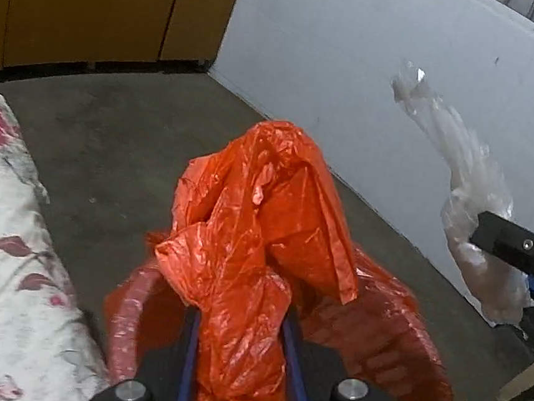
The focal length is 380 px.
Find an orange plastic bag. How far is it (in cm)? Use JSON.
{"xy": [259, 241], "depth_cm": 11.8}
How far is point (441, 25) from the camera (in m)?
1.131
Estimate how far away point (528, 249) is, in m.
0.133
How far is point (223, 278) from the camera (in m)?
0.111
